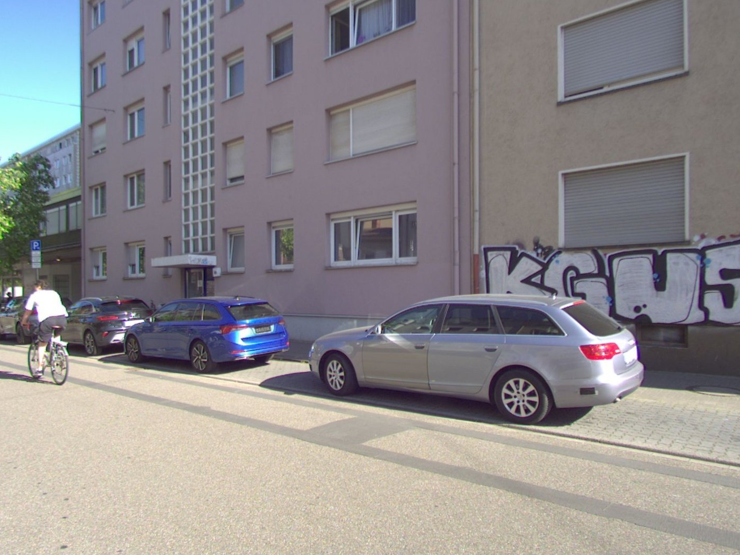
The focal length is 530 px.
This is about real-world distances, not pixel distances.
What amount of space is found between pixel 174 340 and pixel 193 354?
541 mm

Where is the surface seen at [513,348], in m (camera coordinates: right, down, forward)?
(1.67, 0.81, 6.26)

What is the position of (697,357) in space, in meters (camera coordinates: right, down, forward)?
(5.38, 1.29, 8.97)

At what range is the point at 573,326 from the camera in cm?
605

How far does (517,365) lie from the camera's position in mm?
6260

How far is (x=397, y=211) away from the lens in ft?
42.0

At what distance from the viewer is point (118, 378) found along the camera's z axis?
9.88 meters

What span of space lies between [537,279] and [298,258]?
675cm

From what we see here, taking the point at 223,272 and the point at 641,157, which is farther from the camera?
the point at 223,272

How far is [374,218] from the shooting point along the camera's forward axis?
13534 mm

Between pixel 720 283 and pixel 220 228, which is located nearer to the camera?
pixel 720 283

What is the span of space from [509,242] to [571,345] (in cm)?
524

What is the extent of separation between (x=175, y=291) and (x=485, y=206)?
1218cm

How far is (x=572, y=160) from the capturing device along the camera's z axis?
10.2 metres

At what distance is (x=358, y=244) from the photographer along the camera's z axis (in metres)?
13.8

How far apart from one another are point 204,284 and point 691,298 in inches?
555

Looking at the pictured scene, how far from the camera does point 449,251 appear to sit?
1169 cm

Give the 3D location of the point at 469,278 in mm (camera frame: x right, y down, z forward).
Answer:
(2109, 32, 11410)

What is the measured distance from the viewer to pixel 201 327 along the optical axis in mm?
10146

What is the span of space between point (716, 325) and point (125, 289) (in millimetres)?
19714

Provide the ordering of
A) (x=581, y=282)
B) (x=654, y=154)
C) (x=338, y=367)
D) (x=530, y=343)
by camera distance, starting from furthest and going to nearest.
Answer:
(x=581, y=282)
(x=654, y=154)
(x=338, y=367)
(x=530, y=343)

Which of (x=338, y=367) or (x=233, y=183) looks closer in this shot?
(x=338, y=367)

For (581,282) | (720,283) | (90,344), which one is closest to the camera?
(720,283)
